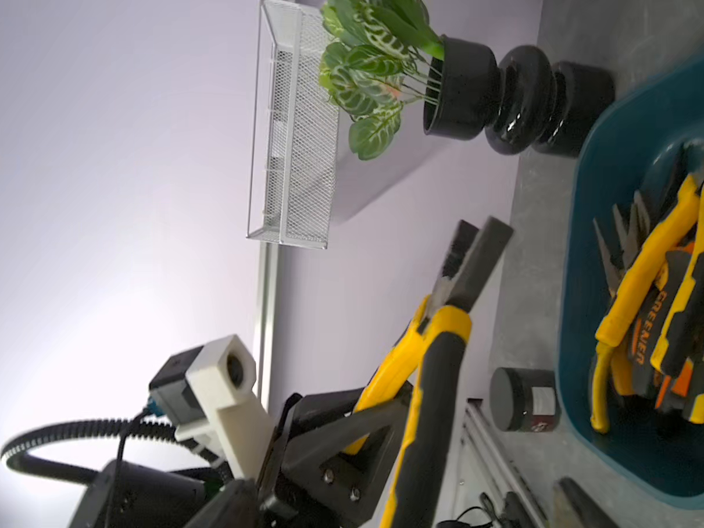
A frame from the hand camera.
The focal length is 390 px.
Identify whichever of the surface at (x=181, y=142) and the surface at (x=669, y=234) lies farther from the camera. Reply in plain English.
Of the surface at (x=181, y=142) and the surface at (x=669, y=234), the camera is farther from the surface at (x=181, y=142).
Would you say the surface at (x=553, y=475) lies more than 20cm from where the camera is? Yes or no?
yes
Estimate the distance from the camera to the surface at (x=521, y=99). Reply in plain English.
The camera sees the surface at (x=521, y=99) at a depth of 37.3cm.
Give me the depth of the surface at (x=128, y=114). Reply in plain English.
From the viewpoint of this photo, the surface at (x=128, y=114) is 67.5cm away.
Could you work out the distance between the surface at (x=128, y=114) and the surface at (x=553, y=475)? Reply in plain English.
The surface at (x=128, y=114) and the surface at (x=553, y=475) are 77.6cm apart.
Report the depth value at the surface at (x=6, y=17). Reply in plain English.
Relative to the camera, the surface at (x=6, y=17) sits at a depth of 66.6cm.
